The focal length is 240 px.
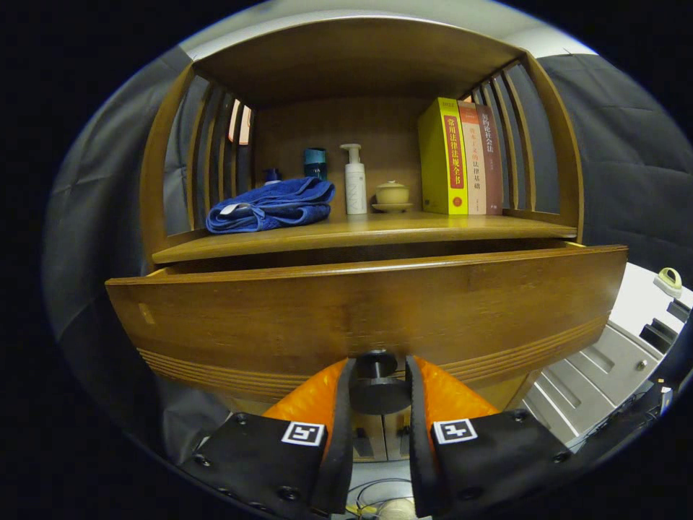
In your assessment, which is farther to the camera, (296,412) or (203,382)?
(203,382)

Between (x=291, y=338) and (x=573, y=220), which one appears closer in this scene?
(x=291, y=338)

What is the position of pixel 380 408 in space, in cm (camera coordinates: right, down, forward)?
(1.5, 9.0, 10.2)

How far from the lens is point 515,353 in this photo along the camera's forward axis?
5.17 inches

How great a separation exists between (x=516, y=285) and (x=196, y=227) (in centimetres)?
43.0

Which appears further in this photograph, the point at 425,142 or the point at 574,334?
the point at 425,142

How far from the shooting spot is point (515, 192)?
13.60 inches

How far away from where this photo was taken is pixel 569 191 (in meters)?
0.195

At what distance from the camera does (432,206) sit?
0.486m

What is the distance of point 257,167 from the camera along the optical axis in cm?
57.1

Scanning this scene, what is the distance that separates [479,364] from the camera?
0.437ft

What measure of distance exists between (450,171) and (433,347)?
37.9cm

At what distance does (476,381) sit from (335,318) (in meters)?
0.121

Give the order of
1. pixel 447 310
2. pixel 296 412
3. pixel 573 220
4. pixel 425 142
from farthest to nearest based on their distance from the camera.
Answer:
pixel 425 142
pixel 573 220
pixel 447 310
pixel 296 412

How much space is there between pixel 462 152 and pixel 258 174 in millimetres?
502

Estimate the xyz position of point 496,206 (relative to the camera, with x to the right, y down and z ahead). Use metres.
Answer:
(0.289, -0.125, 0.387)

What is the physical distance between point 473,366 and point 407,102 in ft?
2.352

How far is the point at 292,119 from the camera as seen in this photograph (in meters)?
0.540

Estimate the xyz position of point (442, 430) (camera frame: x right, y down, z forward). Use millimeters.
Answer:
(29, 66, 54)

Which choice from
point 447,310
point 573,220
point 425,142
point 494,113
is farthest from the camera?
point 425,142

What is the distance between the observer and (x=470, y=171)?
375mm

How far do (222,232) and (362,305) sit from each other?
0.315m

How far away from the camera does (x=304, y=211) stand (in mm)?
321
